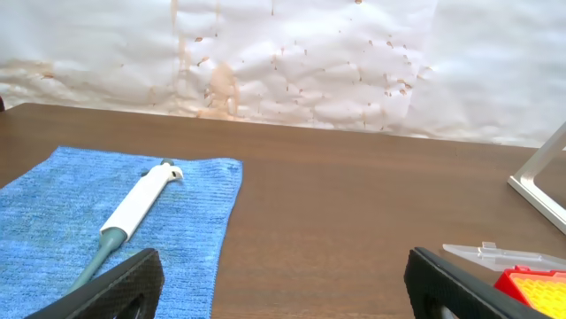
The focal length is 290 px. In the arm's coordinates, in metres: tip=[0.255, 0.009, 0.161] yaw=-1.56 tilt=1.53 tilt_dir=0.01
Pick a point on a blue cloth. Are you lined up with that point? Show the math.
Blue cloth: pixel (59, 202)
Spot straight below the gripper: below the image
Gap right in the image ≈ -0.270 m
Gap up in the image ≈ 0.197 m
Image right, in the arm's axes = (cos(yaw), sin(yaw)) = (cos(-1.56), sin(-1.56)) = (0.011, -1.000)
Image up, in the arm's axes = (-sin(yaw), cos(yaw)) = (1.000, 0.011)
Move = gap right × image right + gap up × image up = -0.270 × (0.011, -1.000) + 0.197 × (1.000, 0.011) = (0.194, 0.272) m
New position = tip + move = (0.255, 0.009) + (0.194, 0.272) = (0.449, 0.281) m
Length of the move = √(0.194² + 0.272²) = 0.334 m
Lined up (within 0.02 m)? 0.334 ≥ 0.02, so no
